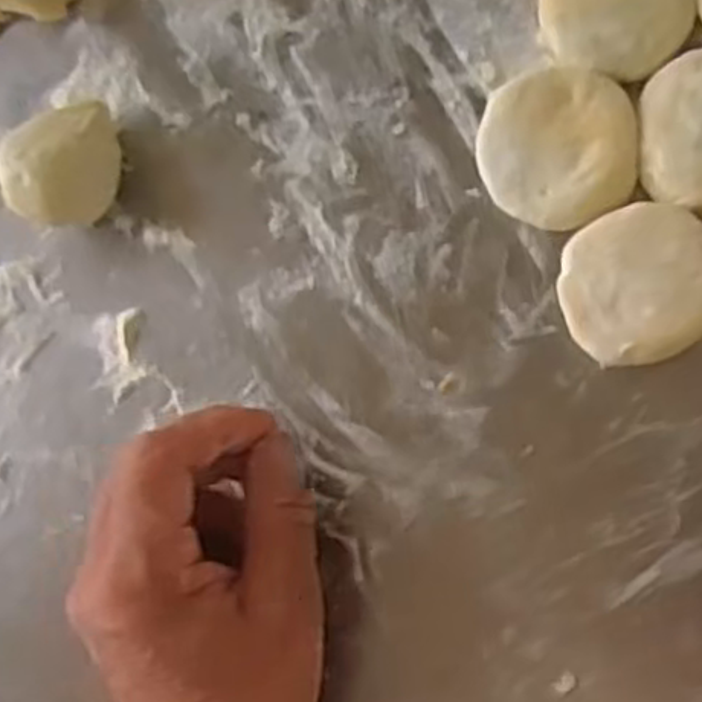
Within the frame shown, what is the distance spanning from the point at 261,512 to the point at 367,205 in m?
0.129

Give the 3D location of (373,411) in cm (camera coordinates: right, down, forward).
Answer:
(0.9, 2.3, 40.0)

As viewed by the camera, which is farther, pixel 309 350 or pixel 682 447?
pixel 309 350

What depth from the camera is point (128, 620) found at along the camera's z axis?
1.109 feet

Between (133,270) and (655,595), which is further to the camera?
(133,270)

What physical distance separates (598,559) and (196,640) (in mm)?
146

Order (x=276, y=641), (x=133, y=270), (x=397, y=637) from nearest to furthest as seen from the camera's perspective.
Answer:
(x=276, y=641)
(x=397, y=637)
(x=133, y=270)

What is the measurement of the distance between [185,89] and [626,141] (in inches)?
6.97

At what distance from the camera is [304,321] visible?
41.3cm

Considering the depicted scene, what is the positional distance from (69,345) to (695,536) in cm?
25.8

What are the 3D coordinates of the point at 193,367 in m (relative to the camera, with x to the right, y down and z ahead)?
(-0.061, 0.007, 0.423)

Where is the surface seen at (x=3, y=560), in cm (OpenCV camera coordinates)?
(-13.9, 8.6, 43.4)

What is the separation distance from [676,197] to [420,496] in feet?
0.474

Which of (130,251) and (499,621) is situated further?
(130,251)

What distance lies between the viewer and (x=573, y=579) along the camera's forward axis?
37.4cm

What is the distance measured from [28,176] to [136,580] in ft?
0.539

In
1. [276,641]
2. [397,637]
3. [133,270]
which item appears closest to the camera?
[276,641]

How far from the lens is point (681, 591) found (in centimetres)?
36.1

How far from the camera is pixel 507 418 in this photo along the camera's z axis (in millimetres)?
389

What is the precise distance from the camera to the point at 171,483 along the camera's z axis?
13.85 inches

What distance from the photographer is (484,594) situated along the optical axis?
38.3 centimetres

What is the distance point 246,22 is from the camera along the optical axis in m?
0.437

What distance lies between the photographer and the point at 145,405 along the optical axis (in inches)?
16.78
